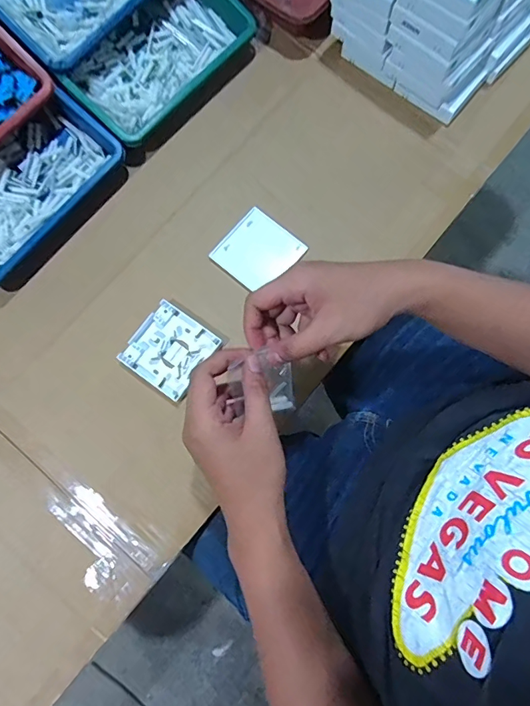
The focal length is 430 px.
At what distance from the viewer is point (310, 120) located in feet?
1.808

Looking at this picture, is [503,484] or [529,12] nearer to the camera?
[503,484]

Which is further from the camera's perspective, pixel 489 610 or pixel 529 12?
pixel 529 12

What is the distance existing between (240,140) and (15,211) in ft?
0.935

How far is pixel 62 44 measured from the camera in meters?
0.509

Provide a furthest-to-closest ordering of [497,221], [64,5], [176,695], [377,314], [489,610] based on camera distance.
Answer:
[497,221]
[176,695]
[64,5]
[377,314]
[489,610]

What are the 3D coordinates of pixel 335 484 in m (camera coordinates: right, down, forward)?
(0.068, 0.126, 0.418)

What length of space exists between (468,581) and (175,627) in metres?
1.103

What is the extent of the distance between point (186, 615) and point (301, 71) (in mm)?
1228

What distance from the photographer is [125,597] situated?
1.497 feet

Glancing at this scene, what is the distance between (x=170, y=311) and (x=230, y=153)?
0.216m

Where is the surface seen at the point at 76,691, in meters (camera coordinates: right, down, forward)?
(-0.461, 0.831, 1.076)

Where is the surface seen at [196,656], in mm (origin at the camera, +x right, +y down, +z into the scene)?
(-177, 778, 1123)

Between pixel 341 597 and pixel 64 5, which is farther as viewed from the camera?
pixel 64 5

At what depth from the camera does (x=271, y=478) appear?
13.29 inches

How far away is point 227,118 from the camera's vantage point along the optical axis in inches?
21.05

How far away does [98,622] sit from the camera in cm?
45.5

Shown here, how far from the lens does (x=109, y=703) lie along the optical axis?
3.551 feet

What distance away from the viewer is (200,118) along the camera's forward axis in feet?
1.735

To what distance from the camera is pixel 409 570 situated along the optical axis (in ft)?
0.984

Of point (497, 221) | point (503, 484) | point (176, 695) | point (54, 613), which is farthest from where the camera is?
point (497, 221)

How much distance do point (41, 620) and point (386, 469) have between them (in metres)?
0.390

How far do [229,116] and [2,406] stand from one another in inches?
17.21
